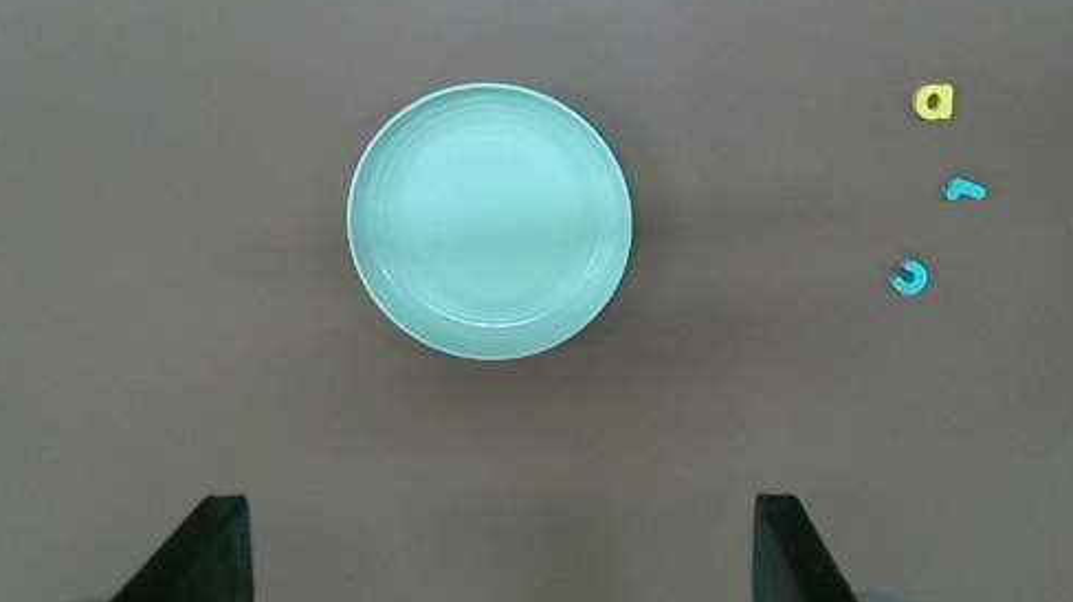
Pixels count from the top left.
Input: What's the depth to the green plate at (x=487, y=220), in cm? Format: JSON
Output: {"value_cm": 61.2}
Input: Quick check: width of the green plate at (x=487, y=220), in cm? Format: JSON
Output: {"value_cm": 19.9}
